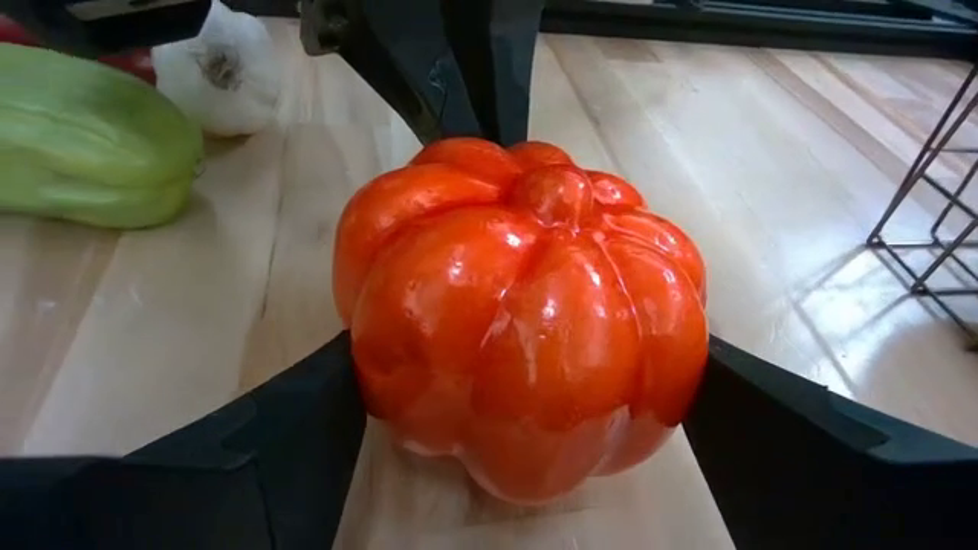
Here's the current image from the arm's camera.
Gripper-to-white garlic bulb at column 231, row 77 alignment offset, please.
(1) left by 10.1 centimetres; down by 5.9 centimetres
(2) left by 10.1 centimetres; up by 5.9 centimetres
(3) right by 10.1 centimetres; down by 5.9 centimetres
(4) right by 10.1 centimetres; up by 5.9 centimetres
2
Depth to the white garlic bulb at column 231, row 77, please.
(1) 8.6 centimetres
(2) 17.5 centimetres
2
